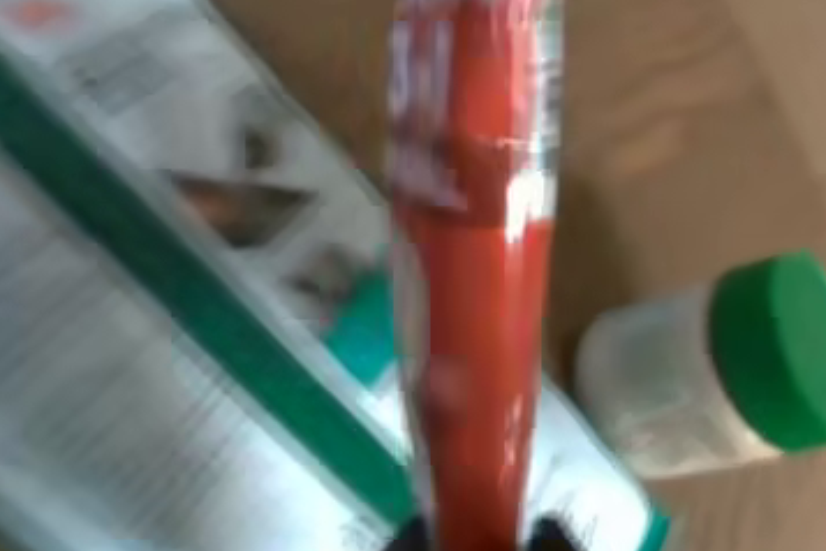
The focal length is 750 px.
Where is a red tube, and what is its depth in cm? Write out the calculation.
Position in the image: (466, 221)
Edges: (401, 289), (547, 289)
Span in the image = 547 - 401 = 146 px
True span: about 1.3 cm
Distance = focal length * true span / span in the image = 750 * 1.3 / 146 = 6.7 cm
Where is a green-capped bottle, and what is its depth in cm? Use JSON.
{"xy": [732, 364], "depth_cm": 23.0}
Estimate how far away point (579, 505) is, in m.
0.242
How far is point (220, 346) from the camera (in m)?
0.180
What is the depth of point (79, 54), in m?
0.181
